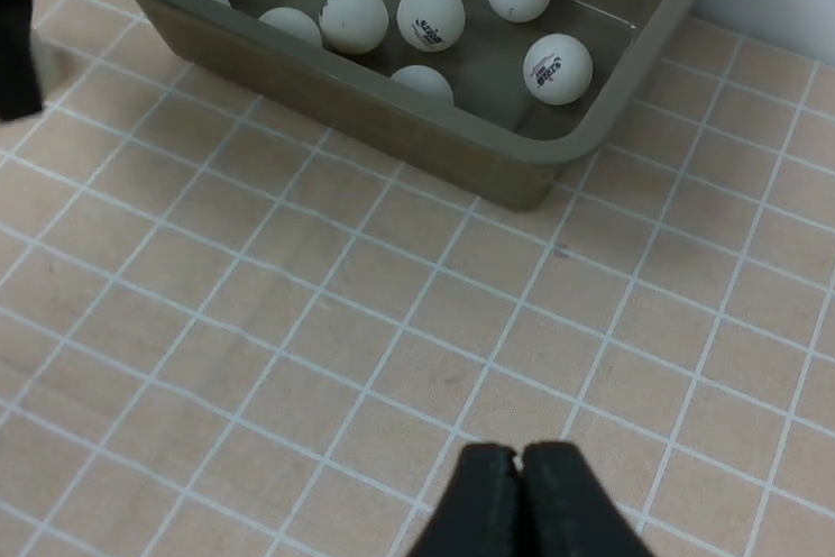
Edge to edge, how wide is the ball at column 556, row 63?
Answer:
3.8 cm
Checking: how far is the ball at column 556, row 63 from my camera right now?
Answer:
56.5 cm
